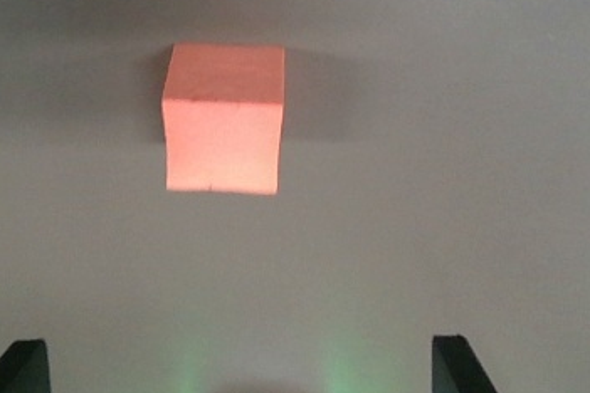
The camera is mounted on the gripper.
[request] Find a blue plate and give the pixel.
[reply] I don't see a blue plate.
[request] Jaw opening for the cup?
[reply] The camera can't see the cup from here.
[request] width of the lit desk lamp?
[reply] I can't spot any lit desk lamp.
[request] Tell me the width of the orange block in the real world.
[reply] It's about 0.061 metres across.
